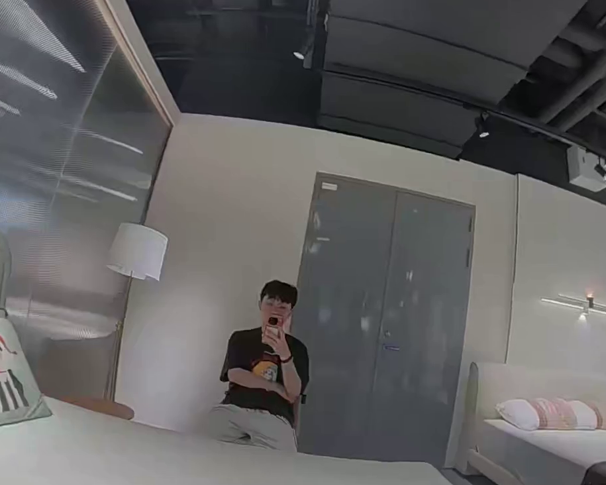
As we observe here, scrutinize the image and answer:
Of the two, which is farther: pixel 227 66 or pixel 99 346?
pixel 227 66

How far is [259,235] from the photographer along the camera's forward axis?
3061 mm

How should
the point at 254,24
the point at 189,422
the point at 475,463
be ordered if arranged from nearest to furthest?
the point at 475,463
the point at 189,422
the point at 254,24

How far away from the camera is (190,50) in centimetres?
363.6

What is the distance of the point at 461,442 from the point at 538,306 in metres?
1.430

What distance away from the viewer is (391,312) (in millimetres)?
2932

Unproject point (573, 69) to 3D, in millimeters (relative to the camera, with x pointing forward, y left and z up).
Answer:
(2666, -2371, 1720)

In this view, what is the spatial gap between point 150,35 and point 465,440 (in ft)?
16.342

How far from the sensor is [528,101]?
3.342 m

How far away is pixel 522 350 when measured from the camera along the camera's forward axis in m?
2.828

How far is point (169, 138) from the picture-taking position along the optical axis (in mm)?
3295

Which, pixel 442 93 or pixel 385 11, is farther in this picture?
pixel 442 93

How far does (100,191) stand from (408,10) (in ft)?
7.239

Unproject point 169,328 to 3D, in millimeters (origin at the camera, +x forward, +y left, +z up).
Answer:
(2833, 1074, -646)

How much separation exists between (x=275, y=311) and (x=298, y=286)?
3.537 feet

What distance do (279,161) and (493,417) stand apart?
2.759m

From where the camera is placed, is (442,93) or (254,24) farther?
(254,24)

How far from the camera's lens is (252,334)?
1939 millimetres

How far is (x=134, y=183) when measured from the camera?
2.817m

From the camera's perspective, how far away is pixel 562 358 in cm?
279.9

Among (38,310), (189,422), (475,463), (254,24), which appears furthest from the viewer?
(254,24)

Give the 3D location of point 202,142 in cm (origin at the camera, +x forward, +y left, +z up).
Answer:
(328.7, 90.5, 91.4)

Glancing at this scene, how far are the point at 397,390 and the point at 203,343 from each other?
5.212ft
